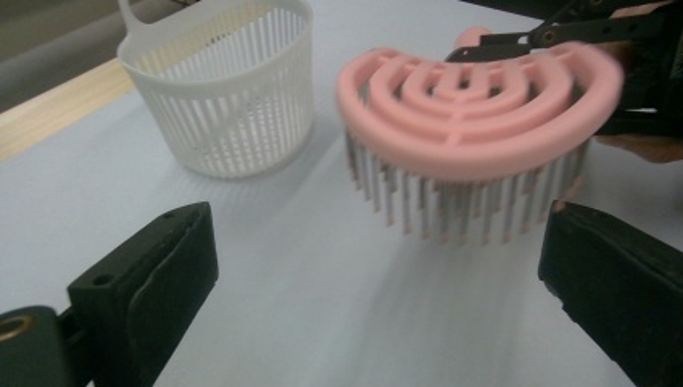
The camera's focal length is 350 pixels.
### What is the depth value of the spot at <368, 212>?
Approximately 25.5 cm.

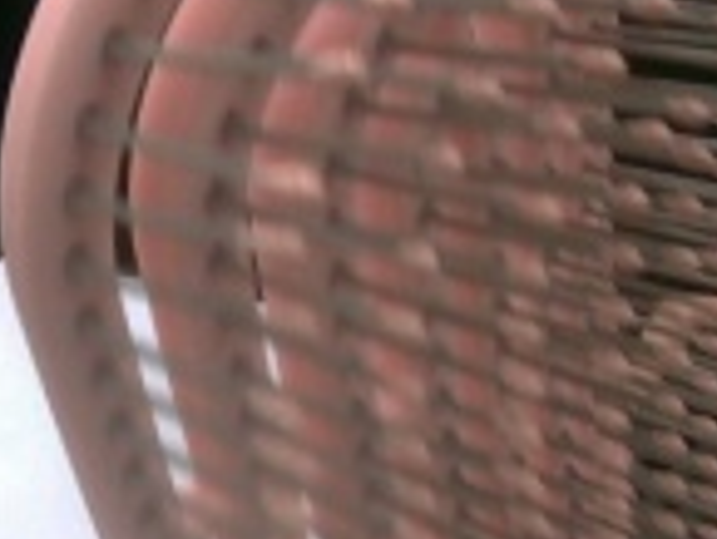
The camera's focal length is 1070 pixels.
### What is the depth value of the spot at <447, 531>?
Approximately 10.5 cm.

